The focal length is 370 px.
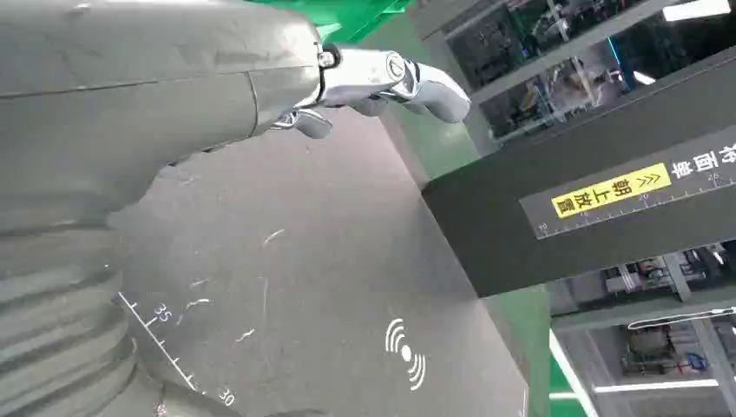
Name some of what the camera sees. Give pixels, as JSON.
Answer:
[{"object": "black post", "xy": [590, 199]}]

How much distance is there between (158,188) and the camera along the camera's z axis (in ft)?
0.557
